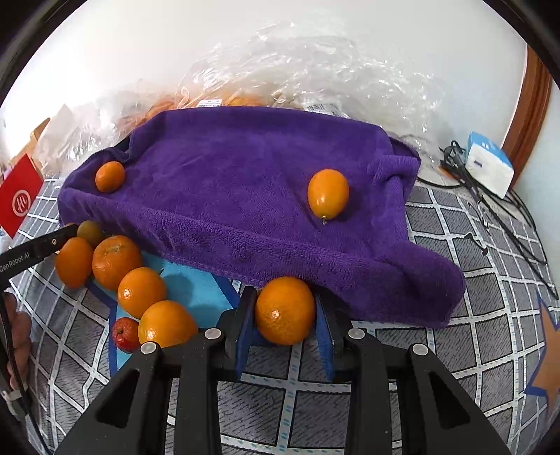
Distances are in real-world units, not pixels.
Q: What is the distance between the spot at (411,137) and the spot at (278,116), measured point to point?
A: 0.206 m
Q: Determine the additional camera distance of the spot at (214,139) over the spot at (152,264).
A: 0.113 m
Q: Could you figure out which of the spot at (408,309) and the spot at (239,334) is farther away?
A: The spot at (408,309)
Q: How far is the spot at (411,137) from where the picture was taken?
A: 0.266 m
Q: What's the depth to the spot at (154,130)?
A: 0.253 m
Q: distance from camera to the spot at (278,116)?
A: 0.242 m
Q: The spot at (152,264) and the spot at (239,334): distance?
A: 0.100 m
